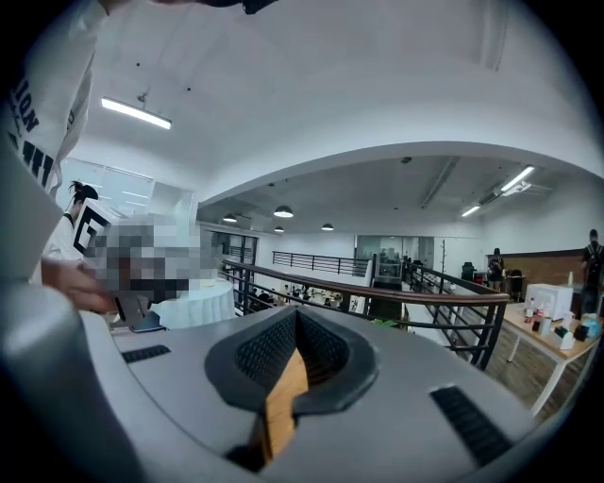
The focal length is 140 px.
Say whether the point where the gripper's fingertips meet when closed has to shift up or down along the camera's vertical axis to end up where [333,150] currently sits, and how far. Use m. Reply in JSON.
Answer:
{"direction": "up", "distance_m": 0.902}

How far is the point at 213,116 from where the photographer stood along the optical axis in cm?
195.5

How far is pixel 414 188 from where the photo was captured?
3673mm

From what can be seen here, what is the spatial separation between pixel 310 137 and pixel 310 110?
1.607 ft

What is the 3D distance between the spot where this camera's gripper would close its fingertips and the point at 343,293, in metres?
1.133

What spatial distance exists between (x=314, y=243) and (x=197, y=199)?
5.194 meters

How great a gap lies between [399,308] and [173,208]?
7.650 metres

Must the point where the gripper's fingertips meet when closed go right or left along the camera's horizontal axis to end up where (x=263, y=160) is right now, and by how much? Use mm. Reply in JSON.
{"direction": "left", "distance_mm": 485}

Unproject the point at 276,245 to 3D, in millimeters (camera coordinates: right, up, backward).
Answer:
(-1247, -429, -7818)

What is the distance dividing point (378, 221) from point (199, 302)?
20.008ft

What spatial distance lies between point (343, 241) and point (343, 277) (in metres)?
1.678

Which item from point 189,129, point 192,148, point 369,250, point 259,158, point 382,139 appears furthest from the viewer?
point 369,250

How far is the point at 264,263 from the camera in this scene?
7.709 metres

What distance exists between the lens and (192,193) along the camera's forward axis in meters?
2.823

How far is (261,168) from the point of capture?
5.871ft

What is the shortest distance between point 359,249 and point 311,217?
104.71 inches

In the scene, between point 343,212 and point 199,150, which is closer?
point 199,150

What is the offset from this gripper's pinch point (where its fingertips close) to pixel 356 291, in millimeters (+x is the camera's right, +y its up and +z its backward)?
(451, -370, -927)

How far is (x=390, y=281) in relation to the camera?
18.222 feet

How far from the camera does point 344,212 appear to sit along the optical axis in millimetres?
6033

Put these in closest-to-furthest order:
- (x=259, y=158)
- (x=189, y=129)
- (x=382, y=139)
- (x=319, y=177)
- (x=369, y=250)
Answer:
(x=382, y=139) < (x=259, y=158) < (x=189, y=129) < (x=319, y=177) < (x=369, y=250)

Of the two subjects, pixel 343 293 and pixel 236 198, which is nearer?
pixel 343 293

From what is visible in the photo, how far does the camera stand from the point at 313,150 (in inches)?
53.78

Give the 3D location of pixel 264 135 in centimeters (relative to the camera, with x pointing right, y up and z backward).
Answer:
(-53.2, 157.5, -188.2)

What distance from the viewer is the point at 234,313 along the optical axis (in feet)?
4.751

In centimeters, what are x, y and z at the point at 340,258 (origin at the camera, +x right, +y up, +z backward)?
(182.3, -94.0, -621.8)

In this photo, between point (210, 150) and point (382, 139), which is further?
point (210, 150)
